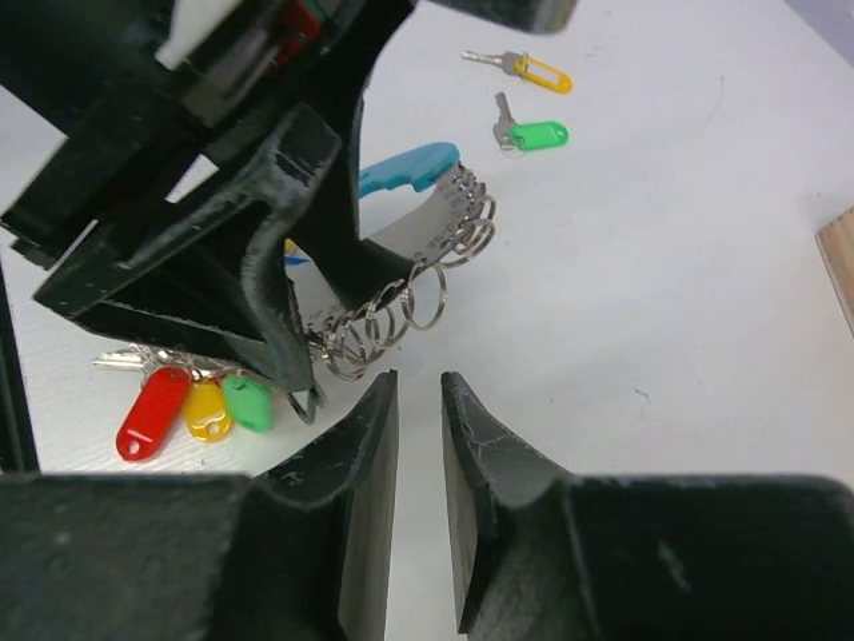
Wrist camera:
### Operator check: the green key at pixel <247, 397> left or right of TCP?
Left!

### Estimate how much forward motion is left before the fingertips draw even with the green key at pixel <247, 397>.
5.4 cm forward.

